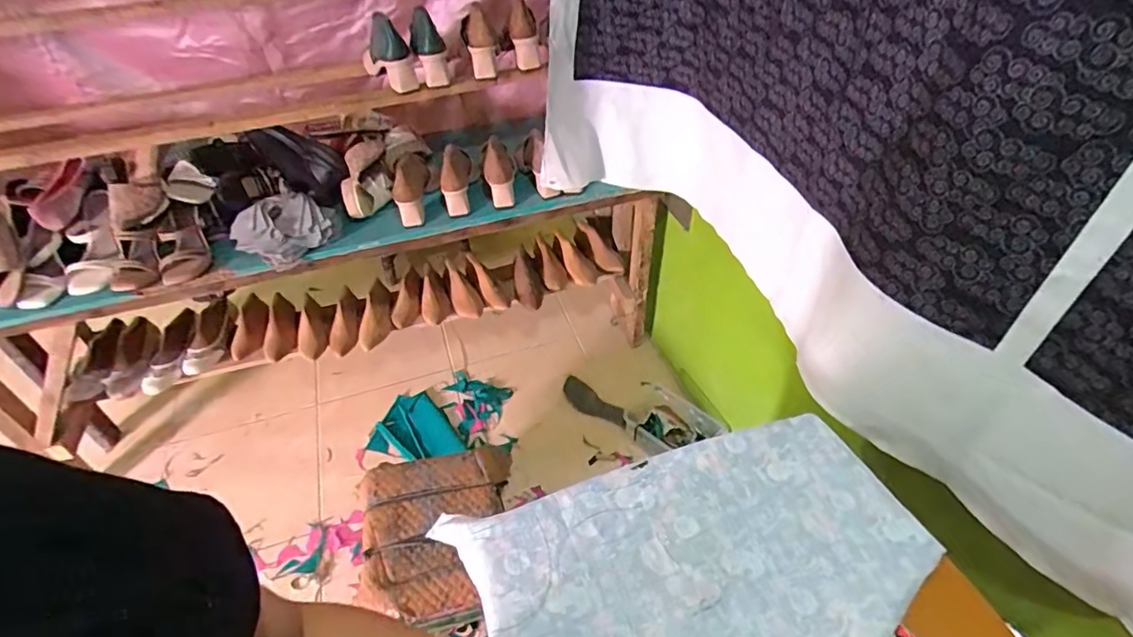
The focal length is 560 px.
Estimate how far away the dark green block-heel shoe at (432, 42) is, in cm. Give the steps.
Opposite edges: (414, 8), (446, 86)
Physical size parallel to the image plane ≈ 17.0 cm
Size in the image = sqrt((446 - 414)^2 + (86 - 8)^2) = 84 px
Depth = focal length * physical size / size in the image = 560 * 17.0 / 84 = 113.3 cm
